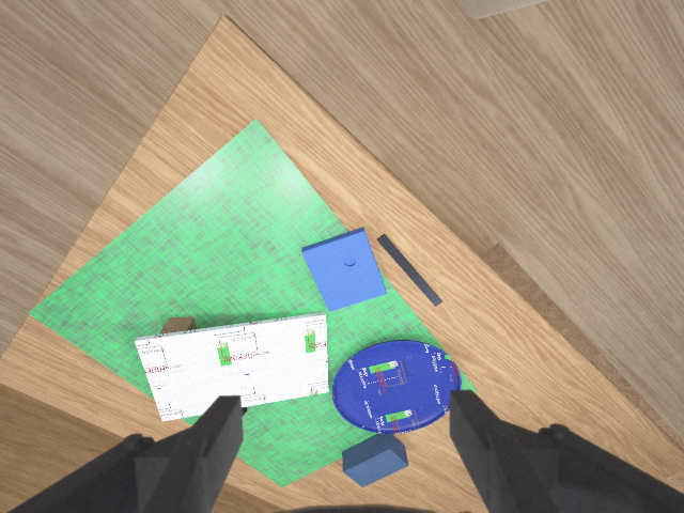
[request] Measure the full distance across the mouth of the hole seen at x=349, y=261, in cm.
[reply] About 1.4 cm.
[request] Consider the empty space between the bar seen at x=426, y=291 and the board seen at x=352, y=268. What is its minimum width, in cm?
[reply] About 1.0 cm.
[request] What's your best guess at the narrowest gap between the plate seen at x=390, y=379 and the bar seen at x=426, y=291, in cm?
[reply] About 5.3 cm.
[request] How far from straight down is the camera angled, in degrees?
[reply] About 28 deg.
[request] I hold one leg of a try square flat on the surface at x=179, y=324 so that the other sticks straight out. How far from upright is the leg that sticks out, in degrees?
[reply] About 90 deg.
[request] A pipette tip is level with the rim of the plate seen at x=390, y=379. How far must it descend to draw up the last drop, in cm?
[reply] About 1.2 cm.
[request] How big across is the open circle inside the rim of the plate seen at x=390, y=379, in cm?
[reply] About 18.2 cm.
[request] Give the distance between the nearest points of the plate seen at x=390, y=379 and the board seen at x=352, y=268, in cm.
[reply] About 7.2 cm.
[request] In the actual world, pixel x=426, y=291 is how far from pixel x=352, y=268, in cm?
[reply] About 10.5 cm.
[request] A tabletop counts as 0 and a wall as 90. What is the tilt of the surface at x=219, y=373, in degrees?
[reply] About 10 deg.
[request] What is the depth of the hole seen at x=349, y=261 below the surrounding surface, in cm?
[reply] About 0.3 cm.
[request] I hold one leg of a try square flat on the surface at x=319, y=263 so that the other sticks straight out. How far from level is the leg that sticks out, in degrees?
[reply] About 90 deg.
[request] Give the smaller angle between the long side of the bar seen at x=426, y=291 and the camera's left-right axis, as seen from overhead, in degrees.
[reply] About 50 deg.
